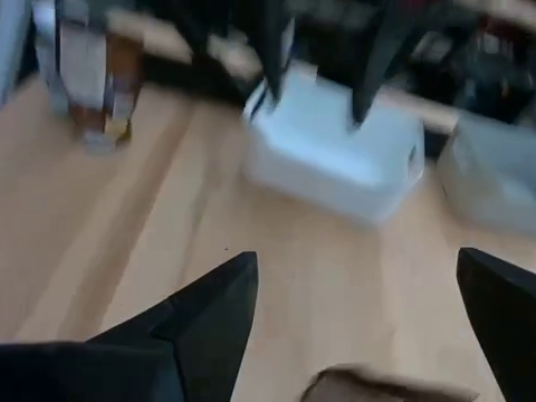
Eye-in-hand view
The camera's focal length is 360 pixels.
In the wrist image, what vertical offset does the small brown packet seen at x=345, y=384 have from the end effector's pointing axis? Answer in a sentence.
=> Offset is 18.0 centimetres down.
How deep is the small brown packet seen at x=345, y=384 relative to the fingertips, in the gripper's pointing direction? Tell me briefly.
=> Something like 12.2 centimetres.
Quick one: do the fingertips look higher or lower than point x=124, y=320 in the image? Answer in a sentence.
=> In the image, the fingertips appear higher than point x=124, y=320.
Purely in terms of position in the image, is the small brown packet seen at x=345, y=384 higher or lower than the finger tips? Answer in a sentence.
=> The small brown packet seen at x=345, y=384 is lower in the image.
